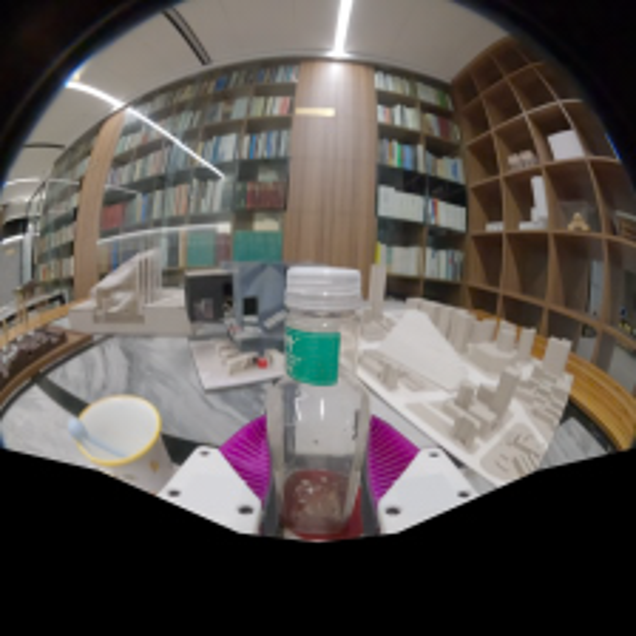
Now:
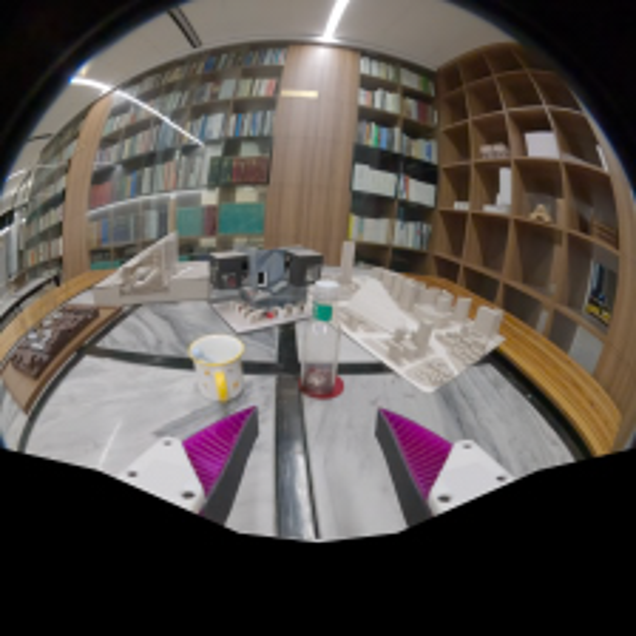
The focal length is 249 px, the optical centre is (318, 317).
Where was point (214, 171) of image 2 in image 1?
[227, 196]
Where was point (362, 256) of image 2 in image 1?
[391, 291]
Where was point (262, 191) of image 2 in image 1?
[280, 218]
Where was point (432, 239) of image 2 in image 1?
[466, 268]
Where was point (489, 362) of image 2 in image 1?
[571, 415]
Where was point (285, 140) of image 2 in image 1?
[302, 162]
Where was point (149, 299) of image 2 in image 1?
[122, 329]
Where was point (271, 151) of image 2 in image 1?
[288, 174]
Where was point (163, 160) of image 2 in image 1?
[174, 183]
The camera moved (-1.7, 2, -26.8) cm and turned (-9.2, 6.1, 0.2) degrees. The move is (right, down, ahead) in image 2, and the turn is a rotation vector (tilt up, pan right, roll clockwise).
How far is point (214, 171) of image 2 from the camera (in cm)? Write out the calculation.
In image 1: (227, 196)
Lens distortion: too large to triangulate
Depth by eye ≈ 185.1 cm
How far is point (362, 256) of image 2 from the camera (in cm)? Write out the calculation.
In image 1: (391, 291)
Lens distortion: small
With the camera's turn undone = (391, 291) rotated by (9.2, -6.1, -0.2) degrees = (365, 250)
Parallax in y = 250 − 256 = -6 px, too small to triangulate
Depth by eye ≈ 260.9 cm
